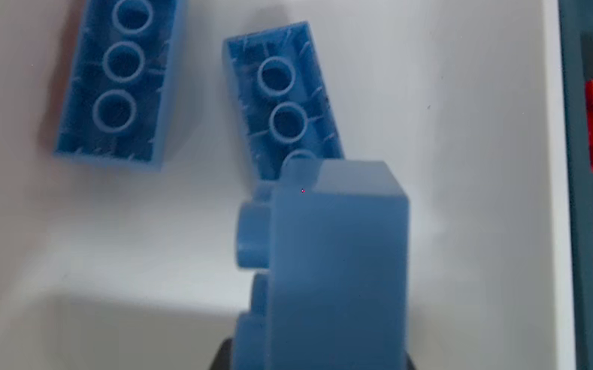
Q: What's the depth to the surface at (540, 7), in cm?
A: 15.0 cm
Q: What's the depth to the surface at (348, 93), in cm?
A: 20.2 cm
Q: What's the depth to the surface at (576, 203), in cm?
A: 14.5 cm
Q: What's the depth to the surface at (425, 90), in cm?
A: 20.6 cm
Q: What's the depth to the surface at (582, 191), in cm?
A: 14.6 cm
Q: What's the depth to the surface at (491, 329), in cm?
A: 16.9 cm
